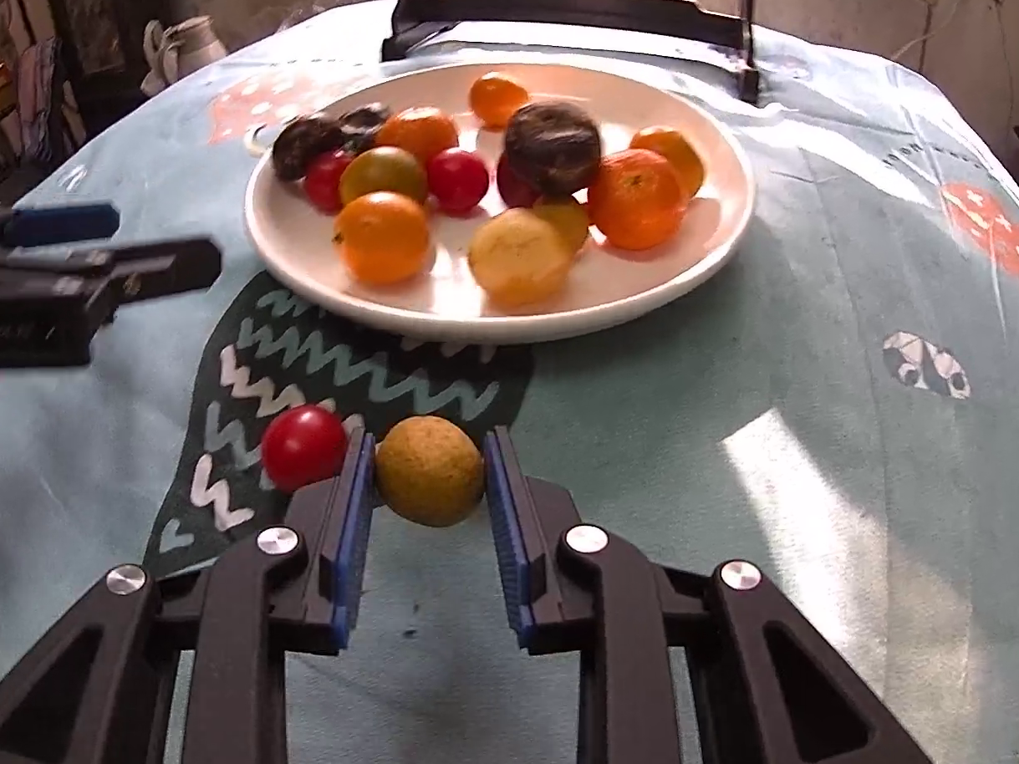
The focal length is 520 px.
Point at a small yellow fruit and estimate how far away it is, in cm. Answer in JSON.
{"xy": [428, 470], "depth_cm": 11.0}
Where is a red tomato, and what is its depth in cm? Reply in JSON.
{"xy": [303, 447], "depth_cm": 15.3}
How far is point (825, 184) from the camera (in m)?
0.237
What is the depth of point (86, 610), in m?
0.054
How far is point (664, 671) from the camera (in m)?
0.049
